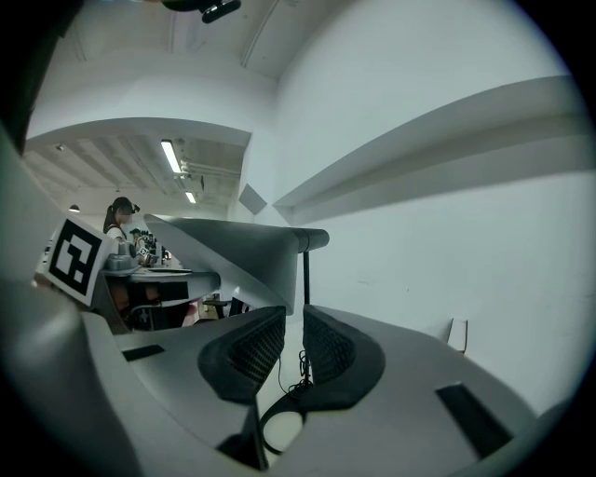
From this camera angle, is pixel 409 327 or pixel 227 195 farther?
pixel 227 195

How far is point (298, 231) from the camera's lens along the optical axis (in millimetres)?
246

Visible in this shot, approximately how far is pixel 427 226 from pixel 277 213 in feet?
2.778

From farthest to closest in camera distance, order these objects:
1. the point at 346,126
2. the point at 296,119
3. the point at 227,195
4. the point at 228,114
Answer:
the point at 227,195 → the point at 228,114 → the point at 296,119 → the point at 346,126

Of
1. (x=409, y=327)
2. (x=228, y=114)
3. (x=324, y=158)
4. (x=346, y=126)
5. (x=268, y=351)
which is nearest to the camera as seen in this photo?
(x=268, y=351)

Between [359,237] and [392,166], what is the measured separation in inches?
11.67

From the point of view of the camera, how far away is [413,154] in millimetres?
347

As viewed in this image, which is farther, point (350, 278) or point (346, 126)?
point (350, 278)

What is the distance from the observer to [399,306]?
1.226ft

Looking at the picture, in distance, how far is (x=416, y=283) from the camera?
341 mm

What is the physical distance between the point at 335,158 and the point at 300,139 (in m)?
0.345

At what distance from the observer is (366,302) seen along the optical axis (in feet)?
1.583

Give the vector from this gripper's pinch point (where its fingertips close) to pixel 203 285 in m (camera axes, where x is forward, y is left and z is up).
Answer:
(0.032, 0.100, -0.002)

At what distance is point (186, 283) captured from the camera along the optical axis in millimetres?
123

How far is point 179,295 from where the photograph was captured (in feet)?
0.379

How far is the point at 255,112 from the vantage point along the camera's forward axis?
1.008m

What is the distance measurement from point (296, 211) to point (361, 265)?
60.0 cm

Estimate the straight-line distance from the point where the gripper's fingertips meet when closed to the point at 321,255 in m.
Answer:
0.639

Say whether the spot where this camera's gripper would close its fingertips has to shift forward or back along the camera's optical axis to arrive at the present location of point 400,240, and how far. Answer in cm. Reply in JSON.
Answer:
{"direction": "forward", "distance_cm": 29.3}

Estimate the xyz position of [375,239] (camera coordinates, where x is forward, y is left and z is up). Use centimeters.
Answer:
(48.1, -28.9, -1.1)

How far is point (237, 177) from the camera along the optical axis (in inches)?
121.50

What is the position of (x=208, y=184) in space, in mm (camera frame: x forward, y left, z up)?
(3849, 2803, 1635)

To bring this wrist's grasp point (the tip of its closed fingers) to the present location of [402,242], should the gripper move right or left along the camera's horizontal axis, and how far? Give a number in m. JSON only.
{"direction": "right", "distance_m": 0.347}

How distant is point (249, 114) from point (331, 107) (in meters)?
0.950

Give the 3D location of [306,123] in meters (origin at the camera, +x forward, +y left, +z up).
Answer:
(0.613, -0.048, 0.588)

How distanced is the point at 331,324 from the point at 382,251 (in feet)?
1.537

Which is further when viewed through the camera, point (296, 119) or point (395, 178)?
point (296, 119)
